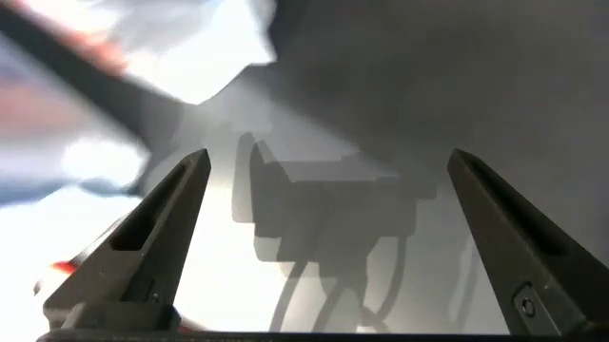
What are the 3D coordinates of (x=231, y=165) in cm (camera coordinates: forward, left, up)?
(17.2, 4.0, 0.3)

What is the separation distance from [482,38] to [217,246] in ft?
0.612

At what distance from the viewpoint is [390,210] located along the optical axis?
0.558 feet

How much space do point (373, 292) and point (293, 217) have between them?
60 millimetres

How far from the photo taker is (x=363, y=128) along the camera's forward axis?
172mm

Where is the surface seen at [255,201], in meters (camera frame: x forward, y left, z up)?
(0.171, 0.026, -0.017)

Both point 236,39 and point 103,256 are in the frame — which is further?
point 236,39

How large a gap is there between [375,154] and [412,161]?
0.82 inches

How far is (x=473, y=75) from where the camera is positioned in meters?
0.171

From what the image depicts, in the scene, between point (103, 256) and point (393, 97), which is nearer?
point (103, 256)

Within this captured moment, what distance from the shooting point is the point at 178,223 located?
0.310ft

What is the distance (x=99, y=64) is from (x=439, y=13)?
192 mm

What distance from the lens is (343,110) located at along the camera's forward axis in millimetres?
172

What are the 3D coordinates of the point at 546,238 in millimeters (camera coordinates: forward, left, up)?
(80, -63, -18)

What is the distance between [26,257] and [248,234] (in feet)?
0.389

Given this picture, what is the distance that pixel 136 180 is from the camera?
17.0cm

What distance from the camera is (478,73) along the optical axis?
0.559 ft

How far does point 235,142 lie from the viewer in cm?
17.3

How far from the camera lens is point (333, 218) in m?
0.170

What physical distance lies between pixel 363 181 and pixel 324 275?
55 mm
